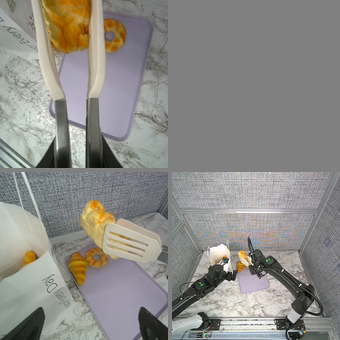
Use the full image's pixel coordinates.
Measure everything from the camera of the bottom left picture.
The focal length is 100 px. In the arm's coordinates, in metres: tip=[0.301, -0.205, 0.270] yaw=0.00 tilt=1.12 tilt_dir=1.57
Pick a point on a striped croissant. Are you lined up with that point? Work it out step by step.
Striped croissant: pixel (78, 268)
Where the gripper would land if it went straight down: (88, 329)
Gap right in the picture ≈ -0.043 m
Gap up in the picture ≈ 0.184 m
Picture right, in the arm's axes = (cos(yaw), sin(yaw)) = (cos(0.00), sin(0.00)) = (1.000, 0.000)
Picture up, in the arm's axes = (-sin(yaw), cos(yaw)) = (0.000, 1.000)
Move = gap right · picture right + gap up · picture up = -0.043 · (1.000, 0.000) + 0.184 · (0.000, 1.000) = (-0.043, 0.184) m
Goal = tip + move = (0.301, -0.205) + (-0.043, 0.184) = (0.258, -0.021) m
Distance to move = √((-0.043)² + 0.184²) = 0.189 m
Lined up (within 0.02 m)? 0.189 ≥ 0.02, so no
